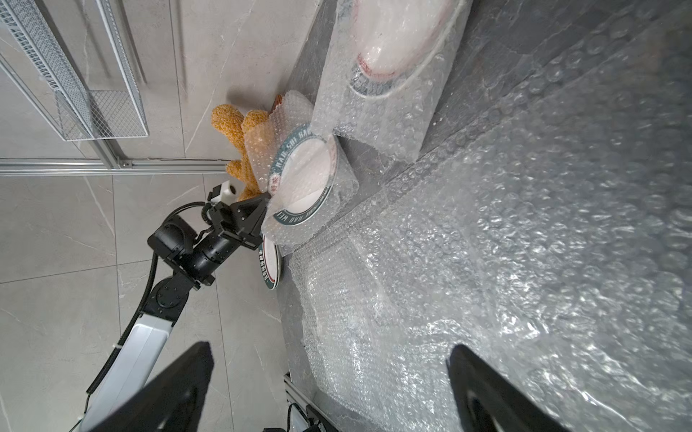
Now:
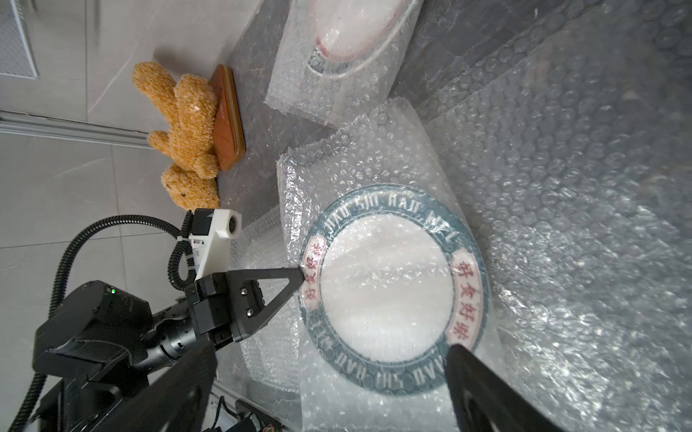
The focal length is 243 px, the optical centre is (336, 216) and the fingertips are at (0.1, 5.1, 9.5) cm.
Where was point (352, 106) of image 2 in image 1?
[395, 130]
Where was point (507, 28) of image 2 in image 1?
[596, 9]
